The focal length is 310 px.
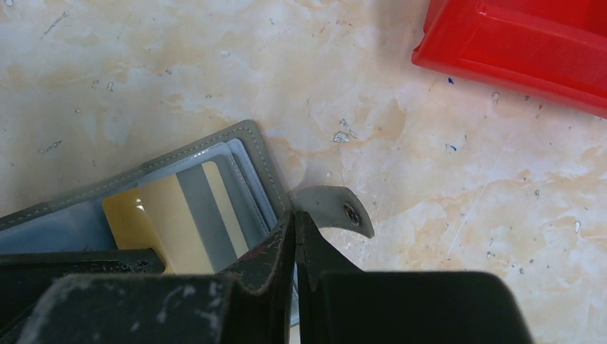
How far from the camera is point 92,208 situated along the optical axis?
147mm

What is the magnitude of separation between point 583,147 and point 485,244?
0.247ft

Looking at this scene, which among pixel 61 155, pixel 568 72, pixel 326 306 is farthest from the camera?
pixel 61 155

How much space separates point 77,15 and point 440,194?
19.9cm

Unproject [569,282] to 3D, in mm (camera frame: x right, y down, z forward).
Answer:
(147, 60, 170)

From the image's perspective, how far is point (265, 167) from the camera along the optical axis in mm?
153

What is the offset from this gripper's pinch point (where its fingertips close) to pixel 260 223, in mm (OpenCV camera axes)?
(-17, 4, 2)

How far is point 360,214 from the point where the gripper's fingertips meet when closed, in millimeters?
33

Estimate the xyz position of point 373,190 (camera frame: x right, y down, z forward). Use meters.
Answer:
(0.036, 0.009, 0.159)

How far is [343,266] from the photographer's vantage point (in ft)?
0.28

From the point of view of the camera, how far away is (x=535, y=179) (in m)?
0.17

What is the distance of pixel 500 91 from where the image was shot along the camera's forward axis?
0.529 ft

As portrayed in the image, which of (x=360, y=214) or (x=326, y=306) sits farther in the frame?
(x=360, y=214)

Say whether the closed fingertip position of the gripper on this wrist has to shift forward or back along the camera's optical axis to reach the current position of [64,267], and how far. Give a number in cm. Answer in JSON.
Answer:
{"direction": "back", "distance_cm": 3.6}

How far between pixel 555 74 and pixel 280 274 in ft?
0.44

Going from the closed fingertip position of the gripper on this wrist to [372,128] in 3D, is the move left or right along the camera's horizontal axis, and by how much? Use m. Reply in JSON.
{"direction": "right", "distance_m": 0.039}

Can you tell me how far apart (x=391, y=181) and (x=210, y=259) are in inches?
3.84

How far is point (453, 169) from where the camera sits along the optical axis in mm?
161

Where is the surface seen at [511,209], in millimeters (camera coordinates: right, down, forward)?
(112, 19, 165)

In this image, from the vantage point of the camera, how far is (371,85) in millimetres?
156

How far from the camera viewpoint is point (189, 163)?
0.15m

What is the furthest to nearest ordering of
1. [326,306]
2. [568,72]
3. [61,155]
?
[61,155]
[568,72]
[326,306]

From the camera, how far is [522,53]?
0.12 meters

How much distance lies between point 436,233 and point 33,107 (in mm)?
209

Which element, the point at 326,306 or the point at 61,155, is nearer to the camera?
the point at 326,306

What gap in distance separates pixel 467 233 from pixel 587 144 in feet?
0.27

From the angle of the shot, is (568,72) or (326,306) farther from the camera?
(568,72)
